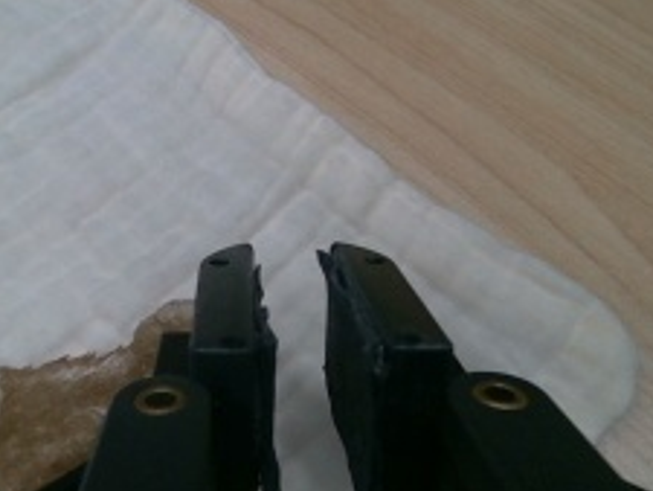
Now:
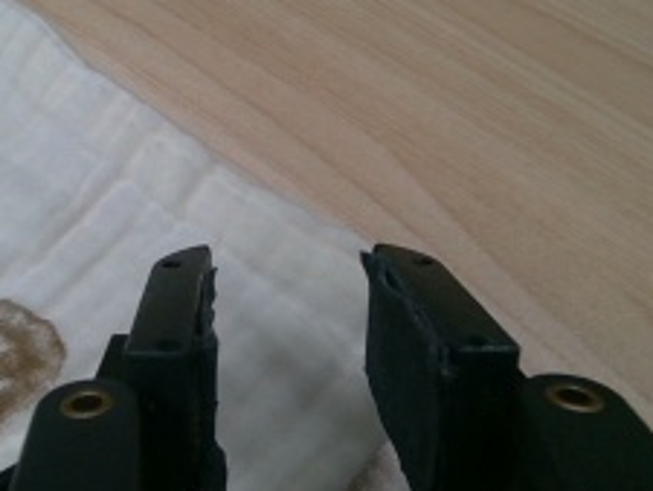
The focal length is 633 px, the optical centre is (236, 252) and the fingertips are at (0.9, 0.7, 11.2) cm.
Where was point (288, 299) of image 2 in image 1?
[468, 320]
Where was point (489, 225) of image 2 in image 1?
out of view
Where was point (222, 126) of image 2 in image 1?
[399, 141]
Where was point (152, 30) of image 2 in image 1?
[330, 40]
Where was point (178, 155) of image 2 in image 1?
[360, 169]
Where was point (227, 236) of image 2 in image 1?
[410, 253]
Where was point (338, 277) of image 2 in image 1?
[522, 301]
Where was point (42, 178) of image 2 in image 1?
[228, 184]
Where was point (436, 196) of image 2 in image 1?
[619, 225]
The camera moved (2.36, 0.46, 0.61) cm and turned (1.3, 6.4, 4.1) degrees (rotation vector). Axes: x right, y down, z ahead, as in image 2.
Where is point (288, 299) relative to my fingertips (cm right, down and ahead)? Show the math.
Same point in image 1: (468, 320)
Lens distortion: small
Corrected for the turn = (468, 320) rotated by (-1.3, -6.4, -4.1) degrees = (396, 318)
Parallax in x = 396 - 288 = 108 px
Pixels from centre = 396 - 236 = 160 px
Depth = (focal length × move right - pixels from centre × move ahead) / parallax = (633 × 2.36 - 160 × 0.61) / 108 = (1493.88 - 97.6) / 108 = 1396.28 / 108 = 12.9 cm
Right of the camera = (x - centre x) × depth / focal length = (288 - 236) × 12.9 / 633 = 1.1 cm
Down from the camera = (y - centre y) × depth / focal length = (299 - 252) × 12.9 / 633 = 1.0 cm
From the fingertips = (right, down, depth) - fingertips = (1.1, 1.0, 12.9) - (0.9, 0.7, 11.2) = (0.2, 0.3, 1.7) cm
Between the fingers? maybe
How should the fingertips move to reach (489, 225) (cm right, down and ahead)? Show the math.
Same point in image 1: out of view, so can't triangulate
Estimated depth ≈ 13.7 cm
Right of the camera = (x - centre x) × depth / focal length = (489 - 236) × 13.7 / 633 = 5.5 cm
Down from the camera = (y - centre y) × depth / focal length = (225 - 252) × 13.7 / 633 = -0.6 cm
From the fingertips = (right, down, depth) - fingertips = (5.5, -0.6, 13.7) - (0.9, 0.7, 11.2) = (4.6, -1.3, 2.5) cm
Between the fingers? no
